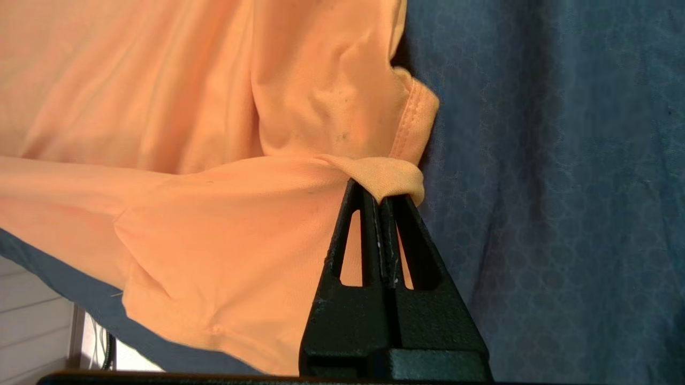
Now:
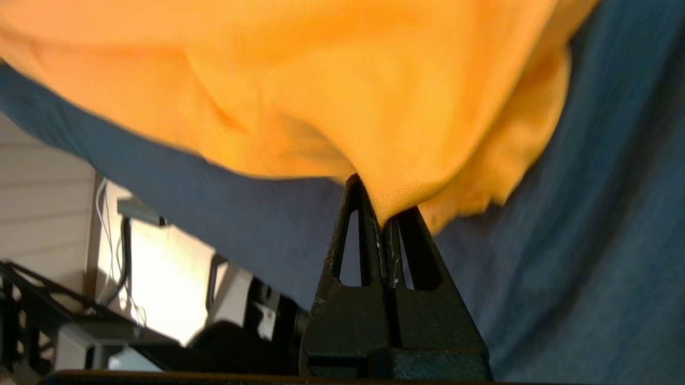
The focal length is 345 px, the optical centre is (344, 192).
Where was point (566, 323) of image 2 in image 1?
out of view
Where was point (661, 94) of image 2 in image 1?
[479, 284]
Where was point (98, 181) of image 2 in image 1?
hidden
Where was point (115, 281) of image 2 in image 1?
[99, 364]
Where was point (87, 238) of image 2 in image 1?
[70, 322]
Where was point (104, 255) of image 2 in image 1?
[88, 338]
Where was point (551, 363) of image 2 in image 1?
out of view
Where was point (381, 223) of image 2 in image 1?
on the gripper
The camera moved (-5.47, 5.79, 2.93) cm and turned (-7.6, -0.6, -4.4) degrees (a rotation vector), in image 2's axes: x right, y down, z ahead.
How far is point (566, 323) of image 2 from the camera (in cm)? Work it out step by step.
Match in image 1: out of view, so can't triangulate
Estimated depth ≈ 13.9 cm
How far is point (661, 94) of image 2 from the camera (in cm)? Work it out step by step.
Match in image 1: (479, 284)
Lens distortion: small
With the camera's turn undone = (479, 284) rotated by (7.6, 0.6, 4.4) degrees = (474, 247)
Shift in x = 474 − 661 = -187 px
Pixels from centre = 474 − 344 = 130 px
Depth = (focal length × move right − pixels from centre × move ahead) ÷ shift = (345 × (-5.47) − 130 × 2.93) ÷ (-187) = (-1887.15 − 380.9) ÷ (-187) = -2268.05 ÷ (-187) = 12.1 cm
